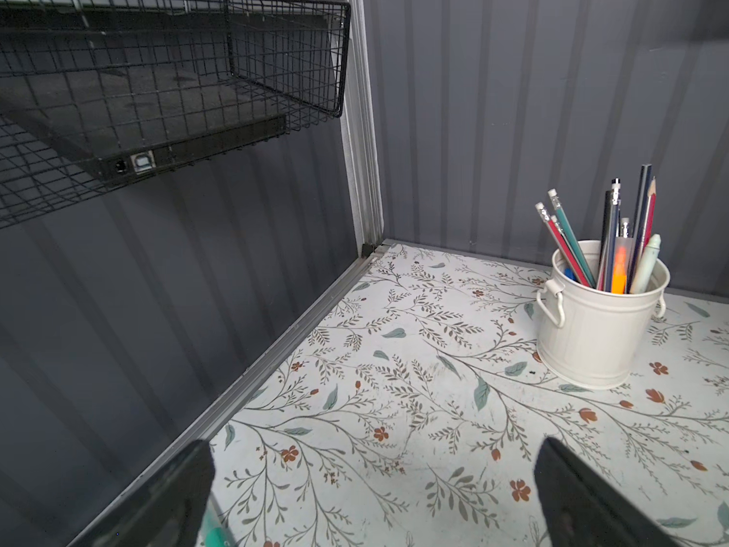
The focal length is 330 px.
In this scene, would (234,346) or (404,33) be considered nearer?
(234,346)

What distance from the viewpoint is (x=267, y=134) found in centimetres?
25.9

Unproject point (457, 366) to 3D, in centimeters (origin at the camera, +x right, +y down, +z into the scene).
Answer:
(10.9, 10.1, 38.0)

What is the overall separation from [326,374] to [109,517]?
33.4cm

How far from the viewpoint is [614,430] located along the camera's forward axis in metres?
0.300

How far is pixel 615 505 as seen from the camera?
0.223 feet

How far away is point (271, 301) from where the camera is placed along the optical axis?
49.5cm

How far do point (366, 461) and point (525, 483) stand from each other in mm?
138

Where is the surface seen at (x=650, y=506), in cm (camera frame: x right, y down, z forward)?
(22.2, 16.9, 25.0)

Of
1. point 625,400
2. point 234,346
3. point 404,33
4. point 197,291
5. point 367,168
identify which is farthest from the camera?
point 367,168

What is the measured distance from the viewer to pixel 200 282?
1.285ft

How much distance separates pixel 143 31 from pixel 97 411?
1.066 ft

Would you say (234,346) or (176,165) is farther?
(234,346)

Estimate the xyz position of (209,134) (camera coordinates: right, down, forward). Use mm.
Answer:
(-104, -88, 223)

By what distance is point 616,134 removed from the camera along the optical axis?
0.415 m

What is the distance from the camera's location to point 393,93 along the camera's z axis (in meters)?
0.535

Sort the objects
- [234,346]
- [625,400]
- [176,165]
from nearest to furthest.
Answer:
1. [176,165]
2. [625,400]
3. [234,346]

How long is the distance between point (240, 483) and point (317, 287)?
0.320 meters

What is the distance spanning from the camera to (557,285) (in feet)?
1.036

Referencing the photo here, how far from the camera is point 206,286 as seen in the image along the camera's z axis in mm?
400

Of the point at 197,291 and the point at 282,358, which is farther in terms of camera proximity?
the point at 282,358

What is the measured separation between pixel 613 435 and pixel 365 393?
9.40 inches

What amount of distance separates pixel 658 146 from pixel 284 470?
21.89 inches
